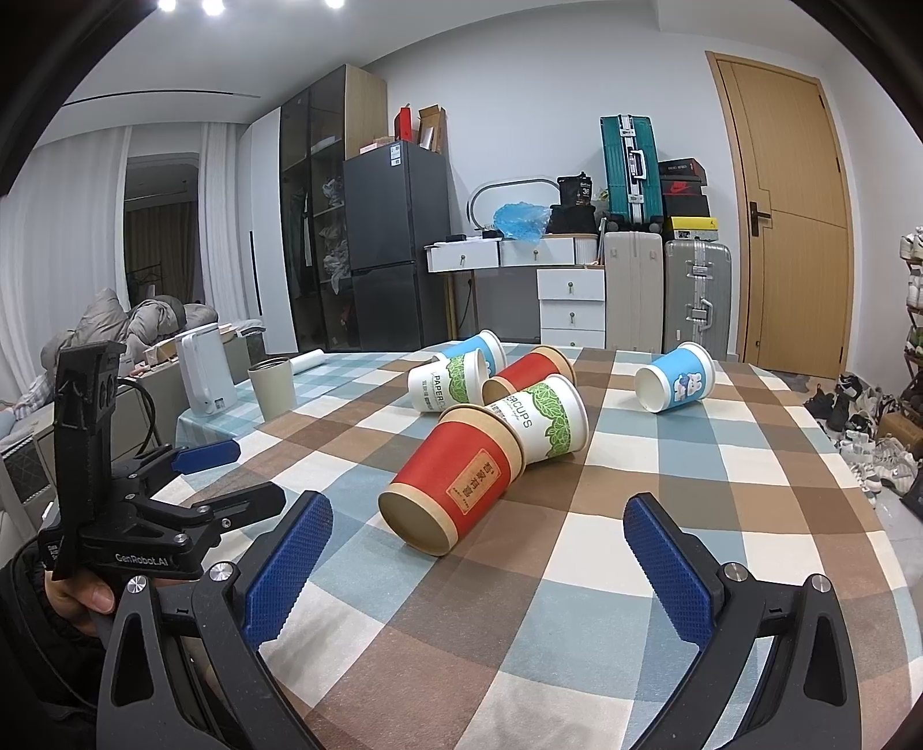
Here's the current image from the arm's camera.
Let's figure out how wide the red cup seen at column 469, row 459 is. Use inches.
2.4 inches
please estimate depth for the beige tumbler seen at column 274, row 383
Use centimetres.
61.8 centimetres
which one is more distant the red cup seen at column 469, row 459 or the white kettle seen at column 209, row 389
the white kettle
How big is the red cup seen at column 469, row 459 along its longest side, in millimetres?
106 millimetres
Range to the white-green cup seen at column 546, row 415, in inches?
11.2 inches
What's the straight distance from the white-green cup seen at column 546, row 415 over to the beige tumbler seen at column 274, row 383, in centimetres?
56.6 centimetres
